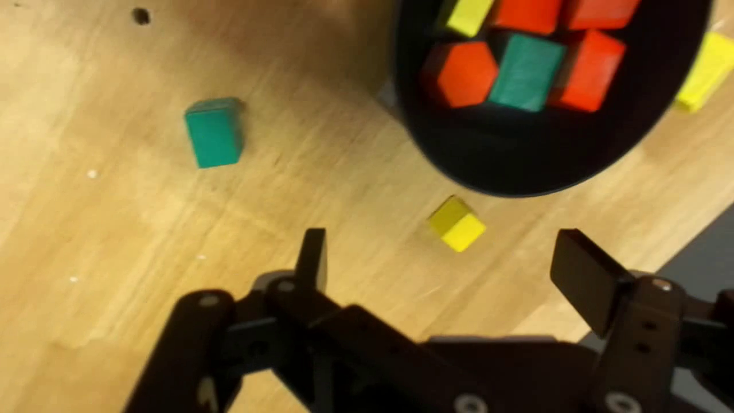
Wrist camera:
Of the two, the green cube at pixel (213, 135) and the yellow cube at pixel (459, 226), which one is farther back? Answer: Of the green cube at pixel (213, 135) and the yellow cube at pixel (459, 226), the camera is farther from the yellow cube.
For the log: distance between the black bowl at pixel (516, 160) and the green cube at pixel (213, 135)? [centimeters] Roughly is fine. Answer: Measured point to point, the black bowl at pixel (516, 160) and the green cube at pixel (213, 135) are 18 centimeters apart.
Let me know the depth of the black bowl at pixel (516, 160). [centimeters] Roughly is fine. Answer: Along the camera's viewing axis, the black bowl at pixel (516, 160) is 26 centimeters out.
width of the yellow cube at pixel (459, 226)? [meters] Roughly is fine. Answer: The yellow cube at pixel (459, 226) measures 0.04 meters across.
